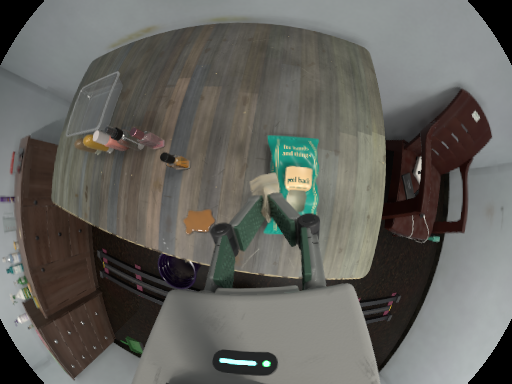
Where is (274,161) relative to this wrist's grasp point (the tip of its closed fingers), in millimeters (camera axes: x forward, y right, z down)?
(147, 23, -71)

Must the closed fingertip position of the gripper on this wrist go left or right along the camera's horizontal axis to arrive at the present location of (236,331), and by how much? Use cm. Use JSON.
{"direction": "left", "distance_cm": 1.6}

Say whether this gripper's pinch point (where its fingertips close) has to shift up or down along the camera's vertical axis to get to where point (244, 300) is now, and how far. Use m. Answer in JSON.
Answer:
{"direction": "down", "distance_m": 0.022}

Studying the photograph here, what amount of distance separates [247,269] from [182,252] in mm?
150

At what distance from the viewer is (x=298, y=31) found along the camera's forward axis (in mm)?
354

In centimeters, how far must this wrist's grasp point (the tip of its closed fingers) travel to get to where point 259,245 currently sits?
20.7

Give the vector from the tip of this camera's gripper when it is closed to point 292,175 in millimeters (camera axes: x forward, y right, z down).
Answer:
(123, 51, -44)

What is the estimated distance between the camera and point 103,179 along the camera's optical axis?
0.36 m

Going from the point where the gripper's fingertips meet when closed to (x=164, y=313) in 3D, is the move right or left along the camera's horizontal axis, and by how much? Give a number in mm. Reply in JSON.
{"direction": "left", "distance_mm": 45}

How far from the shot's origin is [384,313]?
1.00 m

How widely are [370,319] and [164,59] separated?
209.4 centimetres

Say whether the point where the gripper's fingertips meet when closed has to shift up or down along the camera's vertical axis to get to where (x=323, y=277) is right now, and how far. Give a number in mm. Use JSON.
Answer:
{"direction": "down", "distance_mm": 27}

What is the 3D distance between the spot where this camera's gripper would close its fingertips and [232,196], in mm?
197

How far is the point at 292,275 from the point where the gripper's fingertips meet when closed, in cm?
25.4

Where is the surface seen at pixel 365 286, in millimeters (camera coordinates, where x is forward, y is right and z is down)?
(1027, 868, 749)

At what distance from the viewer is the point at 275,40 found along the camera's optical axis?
355 millimetres

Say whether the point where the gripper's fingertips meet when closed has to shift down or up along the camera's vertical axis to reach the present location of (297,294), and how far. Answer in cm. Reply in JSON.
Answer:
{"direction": "down", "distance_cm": 2.0}

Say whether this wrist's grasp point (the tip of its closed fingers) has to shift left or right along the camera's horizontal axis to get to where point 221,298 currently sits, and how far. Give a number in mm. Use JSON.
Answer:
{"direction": "left", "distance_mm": 23}

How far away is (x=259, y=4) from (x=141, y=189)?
0.64 metres

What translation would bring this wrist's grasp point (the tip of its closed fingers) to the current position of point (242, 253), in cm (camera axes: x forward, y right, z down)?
(18.5, -3.8, 11.2)
